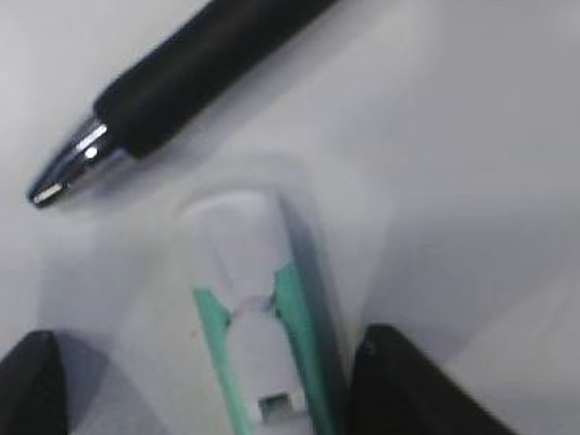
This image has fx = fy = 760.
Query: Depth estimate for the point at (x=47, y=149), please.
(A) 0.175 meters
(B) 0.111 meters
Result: B
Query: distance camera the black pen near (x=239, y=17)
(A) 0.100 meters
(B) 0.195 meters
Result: A
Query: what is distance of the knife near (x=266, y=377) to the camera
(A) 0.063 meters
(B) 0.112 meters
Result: B
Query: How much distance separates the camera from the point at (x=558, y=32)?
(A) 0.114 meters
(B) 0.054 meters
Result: A
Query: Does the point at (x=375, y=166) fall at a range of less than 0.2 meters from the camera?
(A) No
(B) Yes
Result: B
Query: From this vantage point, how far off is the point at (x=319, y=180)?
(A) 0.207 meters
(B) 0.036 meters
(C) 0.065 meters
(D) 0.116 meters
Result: D
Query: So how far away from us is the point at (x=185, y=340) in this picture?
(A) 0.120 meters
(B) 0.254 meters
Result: A
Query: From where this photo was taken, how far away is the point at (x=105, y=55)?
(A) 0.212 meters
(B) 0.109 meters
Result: B
